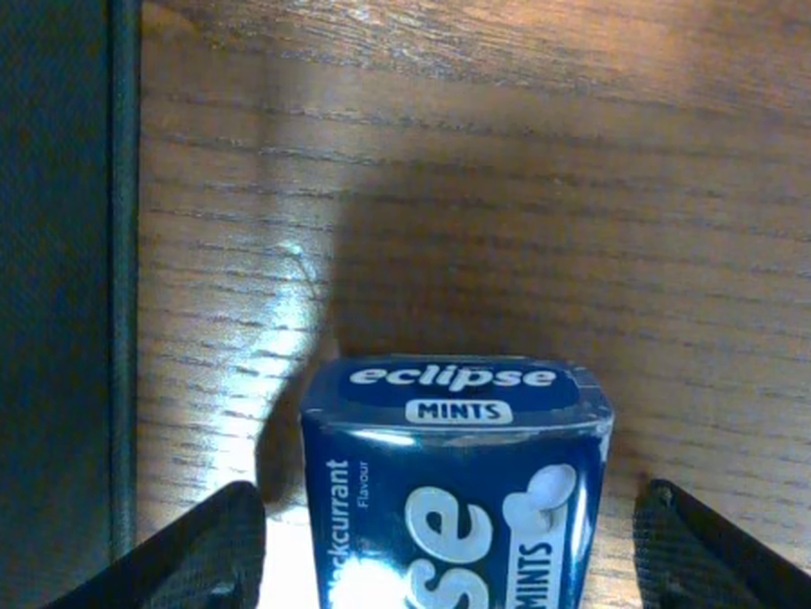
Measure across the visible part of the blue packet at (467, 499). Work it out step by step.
Physical size ≈ 3.6 cm
Edges: (309, 499), (599, 499)
Size in the image = 599 − 309 = 290 px
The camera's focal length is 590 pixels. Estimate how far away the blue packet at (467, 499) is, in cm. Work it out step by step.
Depth = focal length × physical size ÷ size in the image = 590 × 3.6 ÷ 290 = 7.3 cm
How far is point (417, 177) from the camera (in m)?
0.08
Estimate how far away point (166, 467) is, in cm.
9.9
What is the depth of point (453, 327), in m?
0.09
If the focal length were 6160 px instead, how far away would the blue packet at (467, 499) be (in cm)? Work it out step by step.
Depth = focal length × physical size ÷ size in the image = 6160 × 3.6 ÷ 290 = 76.5 cm
